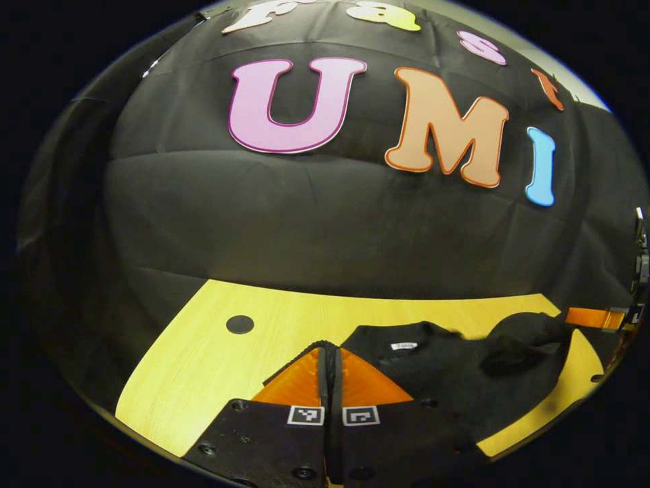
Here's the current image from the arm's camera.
Input: For this image, is the camera closer to the spot at pixel (366, 281) or not, when compared with the spot at pixel (281, 178)?
Options: No | Yes
Output: No
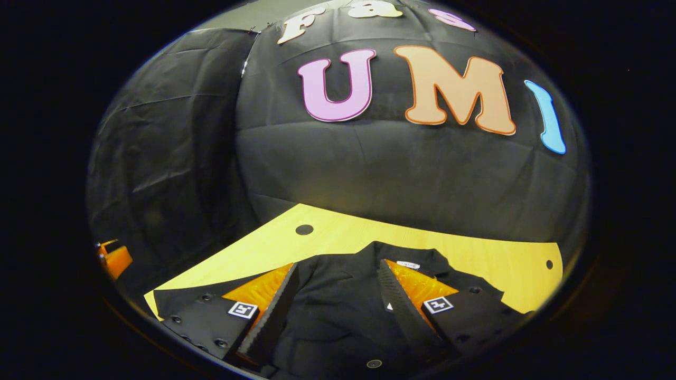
Input: For this image, is the camera closer to the spot at pixel (253, 151) or not, when compared with the spot at pixel (416, 223)?
Options: No | Yes
Output: No
